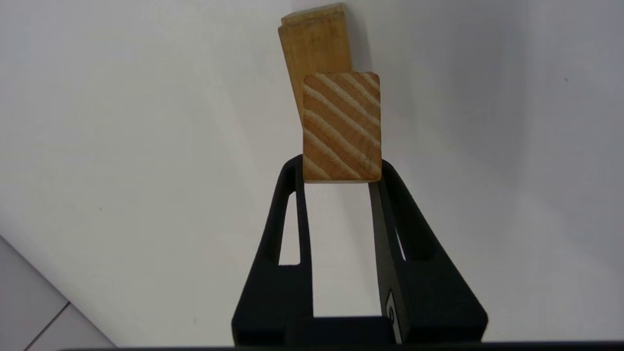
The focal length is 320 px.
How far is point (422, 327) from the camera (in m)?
0.062
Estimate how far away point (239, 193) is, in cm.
24.6
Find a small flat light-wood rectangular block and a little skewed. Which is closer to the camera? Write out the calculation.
Small flat light-wood rectangular block: at (341, 126), depth: about 9.8 cm
Little skewed: at (316, 49), depth: about 13.5 cm
Depths: 9.8 < 13.5
Closer: small flat light-wood rectangular block
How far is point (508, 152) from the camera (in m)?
0.196
